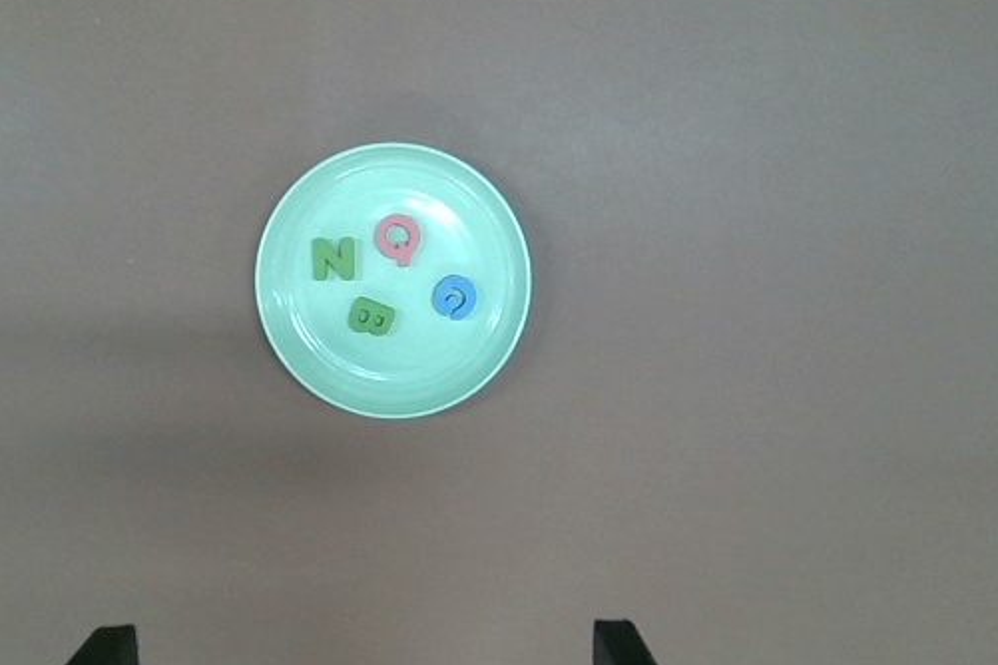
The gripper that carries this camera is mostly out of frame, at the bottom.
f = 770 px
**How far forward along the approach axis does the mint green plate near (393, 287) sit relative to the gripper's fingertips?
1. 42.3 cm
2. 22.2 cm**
1

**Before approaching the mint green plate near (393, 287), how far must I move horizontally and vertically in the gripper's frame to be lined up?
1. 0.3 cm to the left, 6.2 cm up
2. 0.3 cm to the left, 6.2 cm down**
1

